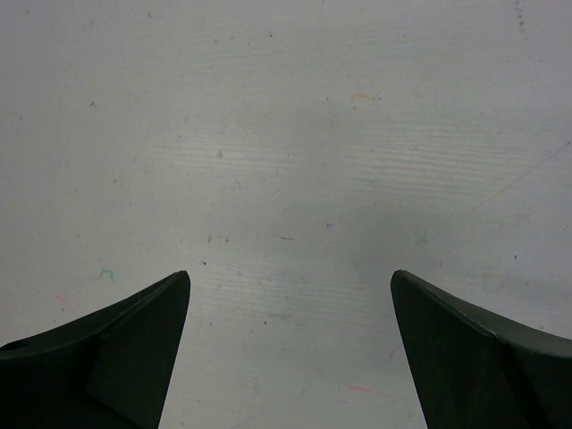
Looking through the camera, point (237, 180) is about 264 mm away.
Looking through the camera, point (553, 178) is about 206 mm away.
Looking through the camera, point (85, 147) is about 304 mm away.
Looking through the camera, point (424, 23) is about 221 mm away.
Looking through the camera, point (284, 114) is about 251 mm away.
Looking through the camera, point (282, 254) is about 257 mm away.
